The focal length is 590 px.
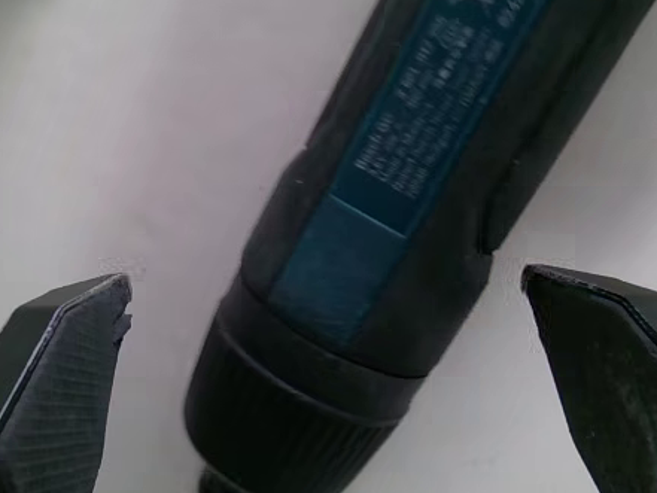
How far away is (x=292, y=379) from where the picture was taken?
3.80 inches

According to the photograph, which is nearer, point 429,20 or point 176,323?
point 429,20

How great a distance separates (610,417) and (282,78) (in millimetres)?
82

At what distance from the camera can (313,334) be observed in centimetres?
9.7

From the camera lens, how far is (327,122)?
0.305ft

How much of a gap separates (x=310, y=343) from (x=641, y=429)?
1.91 inches

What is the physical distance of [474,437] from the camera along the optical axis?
109 mm

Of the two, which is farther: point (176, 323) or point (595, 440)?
point (176, 323)

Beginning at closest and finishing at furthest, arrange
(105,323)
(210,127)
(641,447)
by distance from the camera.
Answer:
(641,447) < (105,323) < (210,127)

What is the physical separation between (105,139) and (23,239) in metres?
0.033

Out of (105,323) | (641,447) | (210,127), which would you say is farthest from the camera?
(210,127)

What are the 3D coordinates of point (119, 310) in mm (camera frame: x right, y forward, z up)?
(-38, 103, -12)

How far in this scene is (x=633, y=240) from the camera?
11.1 cm

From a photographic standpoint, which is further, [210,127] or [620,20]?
[210,127]

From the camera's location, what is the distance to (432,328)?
0.098 m

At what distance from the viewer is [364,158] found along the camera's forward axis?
0.298 feet

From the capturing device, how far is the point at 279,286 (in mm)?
97

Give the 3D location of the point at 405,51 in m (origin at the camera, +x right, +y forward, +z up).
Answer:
(0.011, 0.087, 0.029)

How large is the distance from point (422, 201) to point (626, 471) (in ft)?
0.148

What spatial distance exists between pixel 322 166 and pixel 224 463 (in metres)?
0.055

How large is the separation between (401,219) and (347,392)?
3.0cm

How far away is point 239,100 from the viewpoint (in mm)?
119

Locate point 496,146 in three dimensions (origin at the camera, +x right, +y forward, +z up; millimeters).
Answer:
(25, 88, 15)
